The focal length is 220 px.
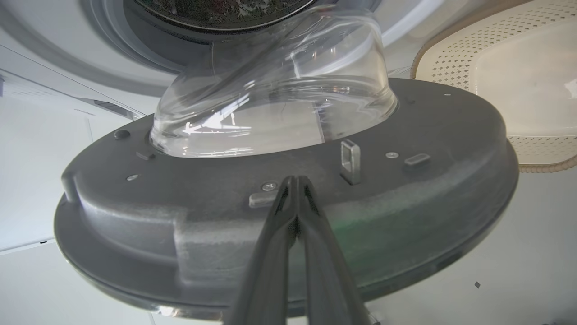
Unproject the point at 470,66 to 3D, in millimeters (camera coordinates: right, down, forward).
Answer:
(314, -192, 363)

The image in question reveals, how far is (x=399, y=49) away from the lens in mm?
345

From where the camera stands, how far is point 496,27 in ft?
0.88

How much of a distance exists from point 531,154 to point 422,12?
1.047 ft

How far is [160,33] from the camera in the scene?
0.936ft

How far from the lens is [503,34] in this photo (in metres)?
0.28

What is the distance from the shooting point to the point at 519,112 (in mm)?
371

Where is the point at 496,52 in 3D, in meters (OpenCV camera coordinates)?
(0.321, -0.193, 0.319)

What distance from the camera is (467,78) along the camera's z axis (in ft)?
1.31

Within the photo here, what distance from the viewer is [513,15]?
0.25 meters

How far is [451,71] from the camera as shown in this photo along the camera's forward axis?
1.254 feet

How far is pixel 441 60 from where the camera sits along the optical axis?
356mm

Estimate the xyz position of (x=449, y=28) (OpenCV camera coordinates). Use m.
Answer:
(0.223, -0.206, 0.292)
